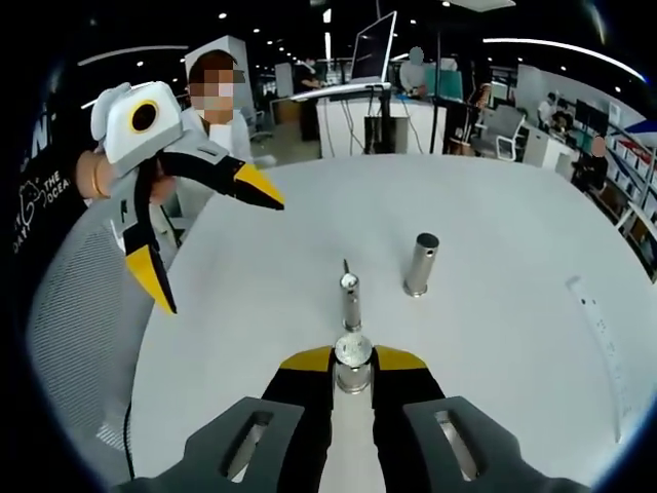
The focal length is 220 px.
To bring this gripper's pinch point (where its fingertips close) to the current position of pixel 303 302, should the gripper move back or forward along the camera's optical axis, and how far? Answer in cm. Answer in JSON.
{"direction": "forward", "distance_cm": 8.3}

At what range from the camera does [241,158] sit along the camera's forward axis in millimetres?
775

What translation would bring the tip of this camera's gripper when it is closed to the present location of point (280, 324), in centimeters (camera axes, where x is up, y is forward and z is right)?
(-0.7, 6.5, -6.1)

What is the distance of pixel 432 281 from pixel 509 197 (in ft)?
1.03

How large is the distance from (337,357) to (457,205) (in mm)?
313

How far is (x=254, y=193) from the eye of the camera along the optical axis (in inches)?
6.09

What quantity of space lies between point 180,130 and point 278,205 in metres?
0.12

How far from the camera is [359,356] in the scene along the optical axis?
0.345 ft

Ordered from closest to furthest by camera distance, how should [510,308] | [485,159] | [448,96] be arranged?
1. [510,308]
2. [485,159]
3. [448,96]

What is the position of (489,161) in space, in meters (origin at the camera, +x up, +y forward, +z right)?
(0.256, 0.486, 0.424)

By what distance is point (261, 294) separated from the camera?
216mm

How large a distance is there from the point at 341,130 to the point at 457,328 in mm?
1932

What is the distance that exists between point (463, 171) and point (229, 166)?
0.47m

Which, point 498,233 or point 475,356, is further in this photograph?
point 498,233

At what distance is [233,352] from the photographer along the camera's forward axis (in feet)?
0.55

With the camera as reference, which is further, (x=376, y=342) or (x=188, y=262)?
(x=188, y=262)

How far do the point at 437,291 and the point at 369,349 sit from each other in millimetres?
130

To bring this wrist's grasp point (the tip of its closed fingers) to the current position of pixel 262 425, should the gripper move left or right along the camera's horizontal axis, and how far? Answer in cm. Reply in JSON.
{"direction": "left", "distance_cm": 2.8}

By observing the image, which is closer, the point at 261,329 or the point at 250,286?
the point at 261,329

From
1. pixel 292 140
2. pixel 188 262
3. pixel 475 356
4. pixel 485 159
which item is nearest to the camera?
pixel 475 356

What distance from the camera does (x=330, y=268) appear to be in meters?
0.24

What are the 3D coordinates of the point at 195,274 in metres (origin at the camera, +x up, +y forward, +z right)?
(-0.032, 0.240, -0.194)

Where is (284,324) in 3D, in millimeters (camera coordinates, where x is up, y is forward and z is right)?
(-69, 191, -53)

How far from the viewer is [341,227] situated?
0.29 metres

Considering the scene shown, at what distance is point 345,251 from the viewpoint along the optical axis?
25.7 centimetres

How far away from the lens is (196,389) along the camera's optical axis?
13.6cm

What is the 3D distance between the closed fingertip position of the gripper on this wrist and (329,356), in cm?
3.1
